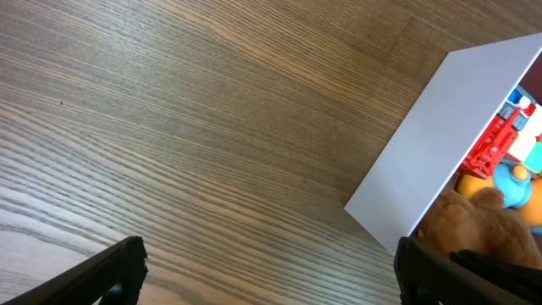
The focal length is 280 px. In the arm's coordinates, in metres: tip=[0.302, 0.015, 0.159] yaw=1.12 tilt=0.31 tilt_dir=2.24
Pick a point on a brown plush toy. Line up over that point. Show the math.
Brown plush toy: pixel (478, 227)
Going straight down, the gripper lands at: (245, 156)
Gap right in the image ~ 0.204 m
Gap up in the image ~ -0.056 m
Image right, in the arm's axes = (cos(yaw), sin(yaw)) = (cos(1.12), sin(1.12)) = (0.436, 0.900)
Image up, in the arm's axes = (-sin(yaw), cos(yaw)) = (-0.900, 0.436)
Move = gap right * image right + gap up * image up = 0.204 * (0.436, 0.900) + (-0.056) * (-0.900, 0.436) = (0.139, 0.159) m
Target = tip + move = (0.302, 0.015) + (0.139, 0.159) = (0.441, 0.174) m
Length of the move = sqrt(0.139**2 + 0.159**2) = 0.211 m
Lined up to begin with (within 0.02 m)? 0.211 >= 0.02, so no
